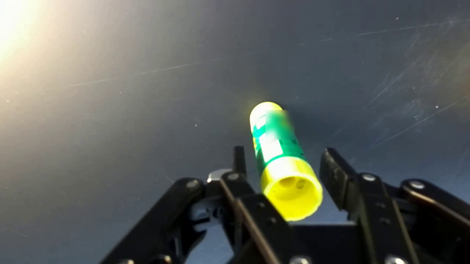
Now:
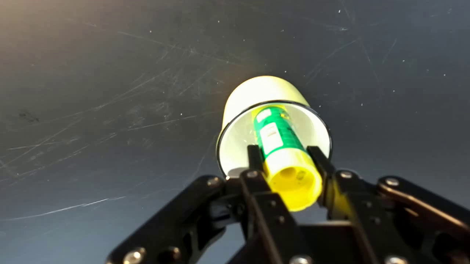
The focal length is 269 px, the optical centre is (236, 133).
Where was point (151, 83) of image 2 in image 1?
[398, 82]
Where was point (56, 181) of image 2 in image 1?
hidden
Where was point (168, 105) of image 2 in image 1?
[420, 101]
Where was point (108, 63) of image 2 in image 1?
[346, 78]
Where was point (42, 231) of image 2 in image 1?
out of view
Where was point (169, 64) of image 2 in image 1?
[421, 49]
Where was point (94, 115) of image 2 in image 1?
[330, 145]
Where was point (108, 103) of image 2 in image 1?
[346, 125]
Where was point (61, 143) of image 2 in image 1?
hidden
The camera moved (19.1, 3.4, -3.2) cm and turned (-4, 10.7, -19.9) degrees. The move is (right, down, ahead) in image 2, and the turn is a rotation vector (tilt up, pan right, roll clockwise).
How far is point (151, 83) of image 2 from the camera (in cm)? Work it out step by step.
In image 1: (398, 82)
Lens distortion: small
With the camera's turn undone = (398, 82) rotated by (4, -10.7, 19.9) degrees = (347, 114)
Disparity in x = 347 - 151 = 196 px
Pixels from centre = 347 - 236 = 111 px
Depth = (focal length × move right - pixels from centre × move ahead) / disparity = (269 × 19.1 - 111 × (-3.2)) / 196 = (5137.9 - (-355.2)) / 196 = 5493.1 / 196 = 28.0 cm
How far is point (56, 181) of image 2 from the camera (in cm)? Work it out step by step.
In image 1: hidden, so can't triangulate
Estimated depth ≈ 34.1 cm
